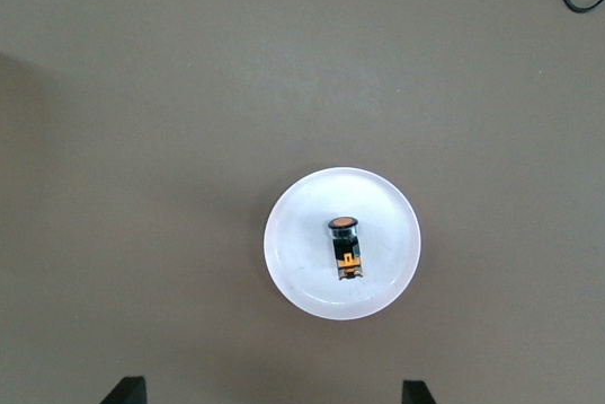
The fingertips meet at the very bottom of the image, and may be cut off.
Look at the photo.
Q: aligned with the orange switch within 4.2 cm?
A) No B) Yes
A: A) No
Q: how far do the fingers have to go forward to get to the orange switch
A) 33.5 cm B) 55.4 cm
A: A) 33.5 cm
